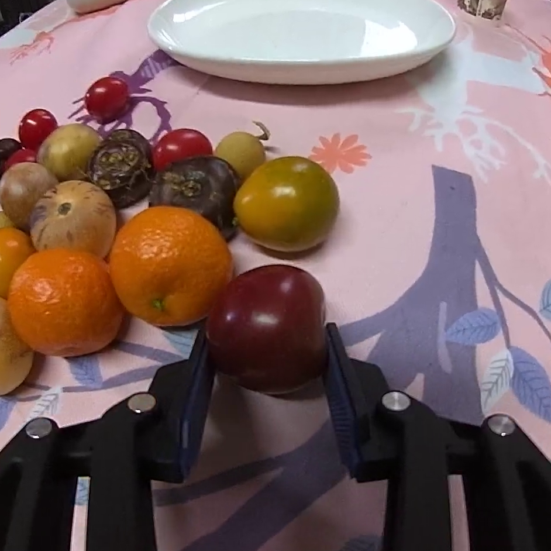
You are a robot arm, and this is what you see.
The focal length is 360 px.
Cropping slivers off the image's lower edge, which object is lost sooner, the dark red plum or the green-orange tomato at pixel [287, 203]? the dark red plum
If the image is read out row by row starting from the top, is the dark red plum reached after the green-orange tomato at pixel [287, 203]? yes
